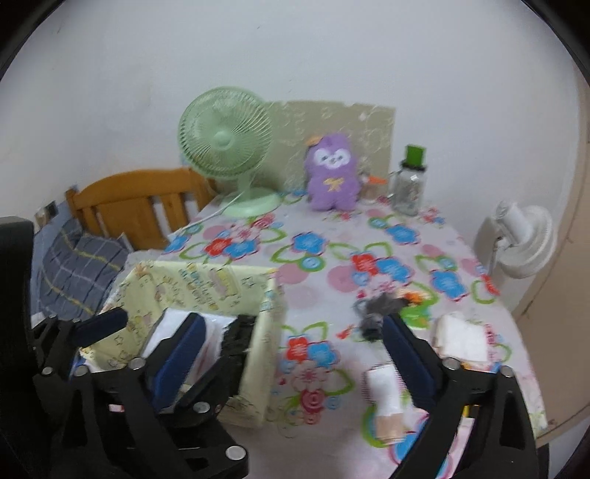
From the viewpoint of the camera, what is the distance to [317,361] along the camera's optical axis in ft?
0.823

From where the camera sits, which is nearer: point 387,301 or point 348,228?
point 387,301

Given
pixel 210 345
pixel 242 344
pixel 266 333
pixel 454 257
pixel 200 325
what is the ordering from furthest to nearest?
pixel 454 257, pixel 210 345, pixel 242 344, pixel 266 333, pixel 200 325

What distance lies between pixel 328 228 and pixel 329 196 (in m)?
0.097

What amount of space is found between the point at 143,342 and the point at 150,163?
0.695 m

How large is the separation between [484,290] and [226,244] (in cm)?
53.4

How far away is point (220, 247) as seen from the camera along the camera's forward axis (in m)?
0.457

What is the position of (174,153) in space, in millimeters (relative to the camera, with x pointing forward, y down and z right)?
(644, -335, -401)

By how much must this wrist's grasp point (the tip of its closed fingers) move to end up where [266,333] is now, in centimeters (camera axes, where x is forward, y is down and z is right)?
(5.6, 3.2, -2.4)

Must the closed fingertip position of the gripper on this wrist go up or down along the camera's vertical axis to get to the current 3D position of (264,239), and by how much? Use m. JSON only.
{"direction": "up", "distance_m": 0.064}

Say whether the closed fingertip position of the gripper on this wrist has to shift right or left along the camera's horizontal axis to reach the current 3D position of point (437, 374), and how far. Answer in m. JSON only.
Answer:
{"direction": "right", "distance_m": 0.051}

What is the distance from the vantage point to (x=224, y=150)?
0.423m

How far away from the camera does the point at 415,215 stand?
21.63 inches

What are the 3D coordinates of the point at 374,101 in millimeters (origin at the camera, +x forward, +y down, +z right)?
(505, -426, 227)

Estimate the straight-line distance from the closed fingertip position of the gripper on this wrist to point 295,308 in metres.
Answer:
0.199

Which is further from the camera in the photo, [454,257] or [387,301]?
[454,257]

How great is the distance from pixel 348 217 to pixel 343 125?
0.276 metres

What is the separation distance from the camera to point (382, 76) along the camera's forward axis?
45.5 cm

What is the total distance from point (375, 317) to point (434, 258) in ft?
0.816

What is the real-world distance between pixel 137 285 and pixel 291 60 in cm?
64.1

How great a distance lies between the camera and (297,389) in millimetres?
222

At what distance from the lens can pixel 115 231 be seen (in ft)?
2.744

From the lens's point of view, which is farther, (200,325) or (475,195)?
(475,195)

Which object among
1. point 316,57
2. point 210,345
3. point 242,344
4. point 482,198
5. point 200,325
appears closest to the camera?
point 200,325

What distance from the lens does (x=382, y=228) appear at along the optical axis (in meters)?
0.498

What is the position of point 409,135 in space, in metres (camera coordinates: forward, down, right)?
(0.545, -0.346, 0.346)

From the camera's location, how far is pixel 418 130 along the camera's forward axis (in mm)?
530
